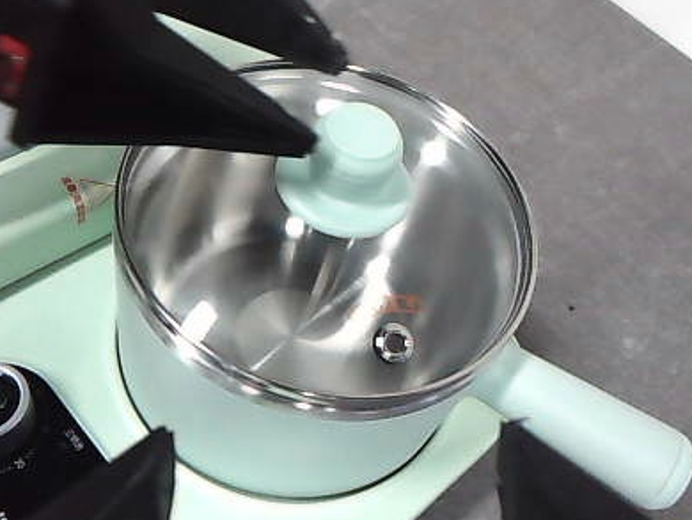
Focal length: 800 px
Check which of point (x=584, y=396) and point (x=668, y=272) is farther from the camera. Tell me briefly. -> From the camera's viewpoint, the farther of point (x=584, y=396) and point (x=668, y=272) is point (x=668, y=272).
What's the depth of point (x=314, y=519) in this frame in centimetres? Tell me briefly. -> The z-distance from the camera to point (x=314, y=519) is 31.9 centimeters.
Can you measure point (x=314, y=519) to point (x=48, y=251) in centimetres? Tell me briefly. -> Measured point to point, point (x=314, y=519) and point (x=48, y=251) are 16.1 centimeters apart.
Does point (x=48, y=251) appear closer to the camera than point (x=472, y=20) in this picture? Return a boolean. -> true
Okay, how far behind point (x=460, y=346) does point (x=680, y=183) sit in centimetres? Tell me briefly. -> The camera's distance to point (x=680, y=183) is greater than its distance to point (x=460, y=346) by 28.1 centimeters.
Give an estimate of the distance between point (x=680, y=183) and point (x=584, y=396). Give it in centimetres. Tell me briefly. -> Point (x=584, y=396) lies at a distance from point (x=680, y=183) of about 32.2 centimeters.
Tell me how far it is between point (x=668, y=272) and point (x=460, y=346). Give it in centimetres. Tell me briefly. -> As the crow flies, point (x=668, y=272) to point (x=460, y=346) is 28.4 centimeters.
